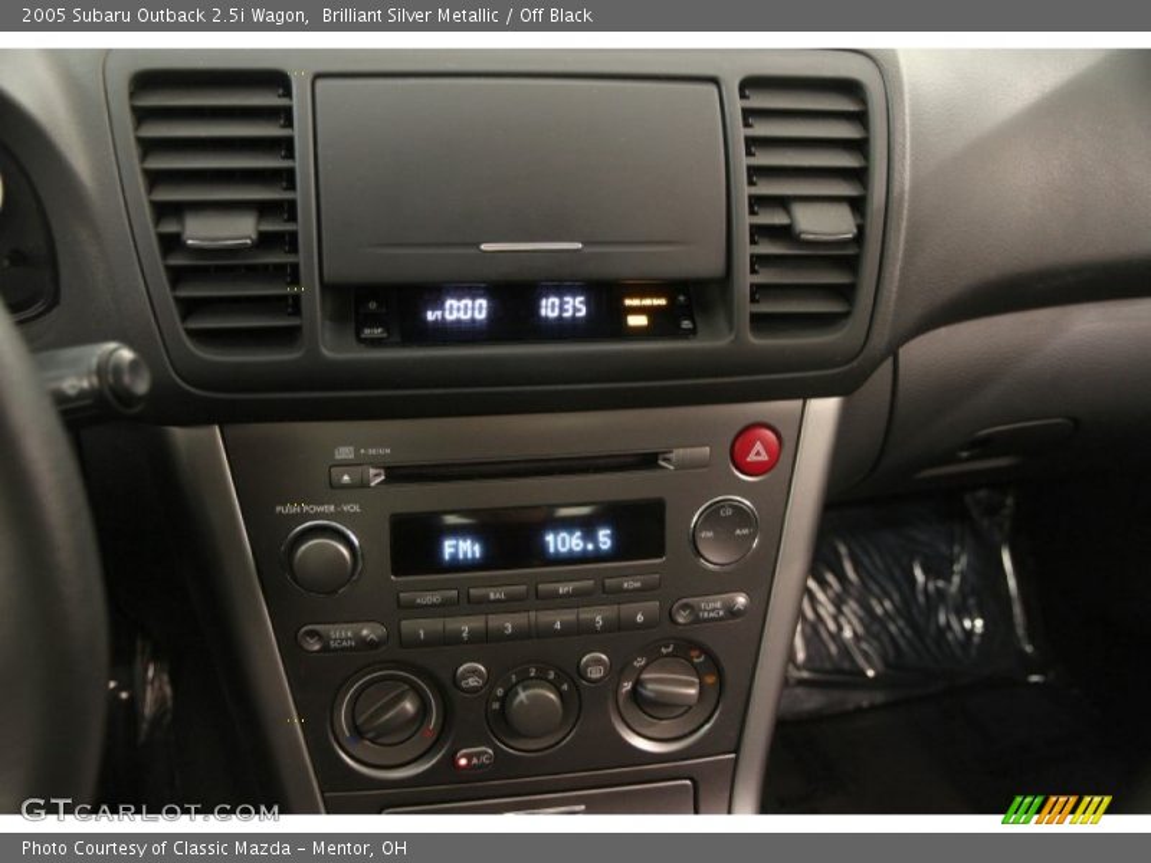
(1) Find the distance between the cd slot at 550,466 and the camera. Answer in m.
Solution: The camera's distance to the cd slot at 550,466 comes out to 0.832m.
(2) Which is closest to the camera between the dashboard storage compartment lid at 520,179 and the point at 1127,294?
Solution: Between the dashboard storage compartment lid at 520,179 and the point at 1127,294, the one that comes first in depth is the dashboard storage compartment lid at 520,179.
(3) How much distance separates the camera from the digital clock display at 538,311? Answer in m.
Solution: Relative to the camera, the digital clock display at 538,311 sits at a depth of 0.800m.
